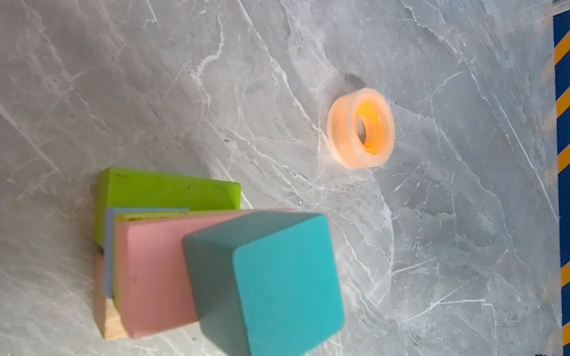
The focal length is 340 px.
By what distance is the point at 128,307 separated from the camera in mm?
86

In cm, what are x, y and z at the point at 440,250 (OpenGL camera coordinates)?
(13.9, -6.2, -32.2)

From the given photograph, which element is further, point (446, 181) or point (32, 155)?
point (446, 181)

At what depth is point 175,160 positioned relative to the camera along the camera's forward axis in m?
0.172

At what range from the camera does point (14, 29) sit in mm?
132

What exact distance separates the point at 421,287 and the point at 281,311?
0.258 metres

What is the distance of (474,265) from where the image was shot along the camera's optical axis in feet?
1.176

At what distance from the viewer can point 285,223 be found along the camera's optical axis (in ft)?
0.279

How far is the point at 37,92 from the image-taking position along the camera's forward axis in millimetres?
136

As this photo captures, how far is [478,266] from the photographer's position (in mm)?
362

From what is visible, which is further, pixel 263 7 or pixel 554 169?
pixel 554 169

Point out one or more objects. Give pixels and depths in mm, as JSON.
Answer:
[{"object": "pink brick", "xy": [153, 279], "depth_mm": 89}]

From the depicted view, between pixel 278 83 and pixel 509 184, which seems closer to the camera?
pixel 278 83

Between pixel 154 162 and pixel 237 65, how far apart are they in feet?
0.247

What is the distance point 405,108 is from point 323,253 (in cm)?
24.3

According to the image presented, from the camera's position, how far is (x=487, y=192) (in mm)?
384

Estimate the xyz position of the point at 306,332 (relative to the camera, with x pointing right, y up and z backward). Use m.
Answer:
(0.005, -0.035, -0.083)

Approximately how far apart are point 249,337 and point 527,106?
513mm
